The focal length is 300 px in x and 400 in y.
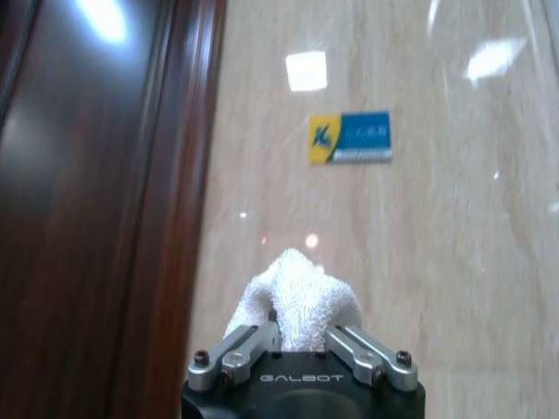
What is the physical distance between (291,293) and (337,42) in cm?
41.8

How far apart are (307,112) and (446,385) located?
33.3 cm

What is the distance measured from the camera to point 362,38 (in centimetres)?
49.5

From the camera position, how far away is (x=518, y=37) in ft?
1.475

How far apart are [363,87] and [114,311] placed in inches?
20.55

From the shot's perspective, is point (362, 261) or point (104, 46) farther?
point (104, 46)

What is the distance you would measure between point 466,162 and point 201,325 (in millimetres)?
399

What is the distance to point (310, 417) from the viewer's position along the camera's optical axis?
0.336 ft

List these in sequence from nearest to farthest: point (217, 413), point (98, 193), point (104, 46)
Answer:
point (217, 413)
point (98, 193)
point (104, 46)

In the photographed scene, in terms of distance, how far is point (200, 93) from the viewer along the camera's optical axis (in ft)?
1.621

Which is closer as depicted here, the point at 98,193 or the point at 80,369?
the point at 80,369

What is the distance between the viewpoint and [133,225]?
0.579m

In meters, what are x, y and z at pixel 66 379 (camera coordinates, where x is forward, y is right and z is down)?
(0.516, -0.381, 0.228)

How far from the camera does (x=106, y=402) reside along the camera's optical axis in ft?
1.614

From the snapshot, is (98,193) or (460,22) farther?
(98,193)

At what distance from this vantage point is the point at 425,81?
1.488 feet

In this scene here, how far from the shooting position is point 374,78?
46.9cm

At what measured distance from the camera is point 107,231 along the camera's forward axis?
586 millimetres

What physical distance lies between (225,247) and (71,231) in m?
0.389

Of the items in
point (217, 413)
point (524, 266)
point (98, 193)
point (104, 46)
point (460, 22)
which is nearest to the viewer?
point (217, 413)

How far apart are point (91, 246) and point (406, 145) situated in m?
0.590

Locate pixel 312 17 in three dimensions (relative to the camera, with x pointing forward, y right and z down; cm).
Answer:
(52.7, 5.8, -25.2)

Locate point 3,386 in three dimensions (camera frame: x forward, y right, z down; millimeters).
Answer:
(531, -508, 244)
